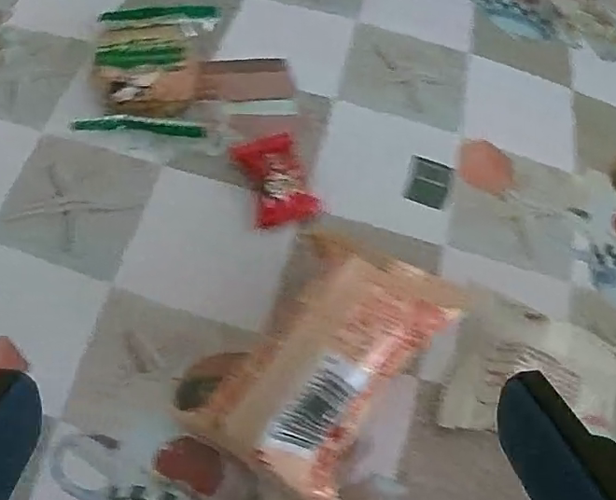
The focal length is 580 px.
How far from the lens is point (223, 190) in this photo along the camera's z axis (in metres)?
0.254

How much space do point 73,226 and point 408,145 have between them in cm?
16.2

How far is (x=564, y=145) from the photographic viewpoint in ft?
0.938

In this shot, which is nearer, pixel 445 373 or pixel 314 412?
pixel 314 412

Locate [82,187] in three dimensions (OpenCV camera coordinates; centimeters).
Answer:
(-10.3, -2.8, 24.7)

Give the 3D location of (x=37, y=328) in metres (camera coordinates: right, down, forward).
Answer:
(-0.112, 0.034, 0.219)

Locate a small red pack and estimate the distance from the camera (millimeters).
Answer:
[275,182], 241 millimeters

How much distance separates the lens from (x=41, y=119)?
0.259 m

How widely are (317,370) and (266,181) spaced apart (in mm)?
91

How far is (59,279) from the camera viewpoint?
22.9cm

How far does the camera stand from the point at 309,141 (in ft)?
0.882

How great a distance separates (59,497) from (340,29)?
270 millimetres

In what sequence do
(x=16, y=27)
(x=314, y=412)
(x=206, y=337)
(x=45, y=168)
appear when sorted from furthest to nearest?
1. (x=16, y=27)
2. (x=45, y=168)
3. (x=206, y=337)
4. (x=314, y=412)

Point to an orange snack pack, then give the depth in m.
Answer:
[343,368], 0.187 m

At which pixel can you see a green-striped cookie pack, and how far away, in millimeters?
(147, 70), 251 millimeters

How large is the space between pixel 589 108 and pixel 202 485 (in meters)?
0.284

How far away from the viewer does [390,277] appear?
208 mm

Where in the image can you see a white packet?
(544, 361)

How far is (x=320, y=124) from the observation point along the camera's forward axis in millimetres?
273

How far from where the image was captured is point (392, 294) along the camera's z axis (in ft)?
0.652

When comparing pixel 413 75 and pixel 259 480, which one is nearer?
pixel 259 480
